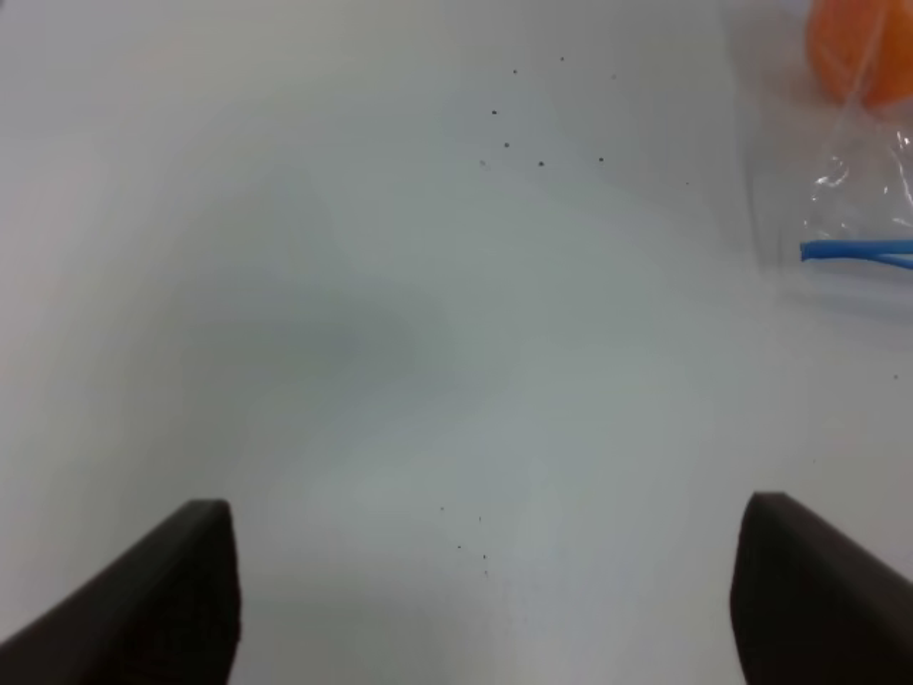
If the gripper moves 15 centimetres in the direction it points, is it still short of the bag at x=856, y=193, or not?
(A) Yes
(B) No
(A) Yes

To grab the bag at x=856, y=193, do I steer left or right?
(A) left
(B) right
(B) right

